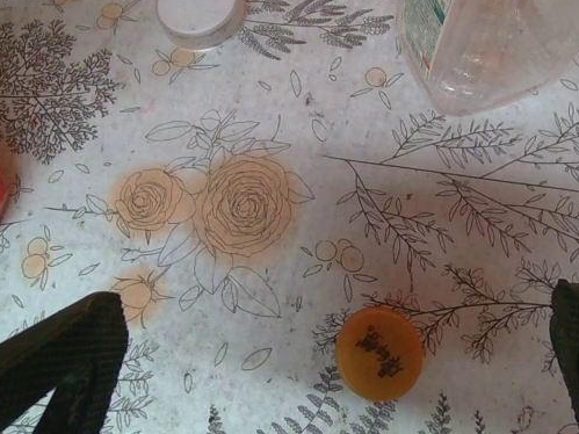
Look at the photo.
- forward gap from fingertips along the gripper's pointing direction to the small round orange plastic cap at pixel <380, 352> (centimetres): 3.4
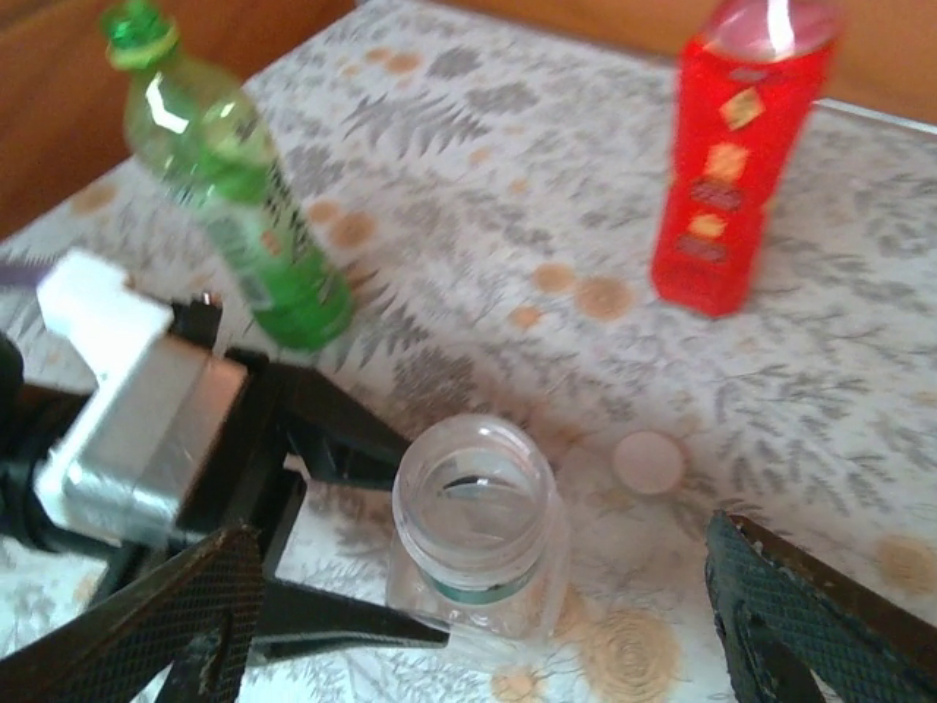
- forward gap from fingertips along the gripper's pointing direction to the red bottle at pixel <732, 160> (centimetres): 22.0
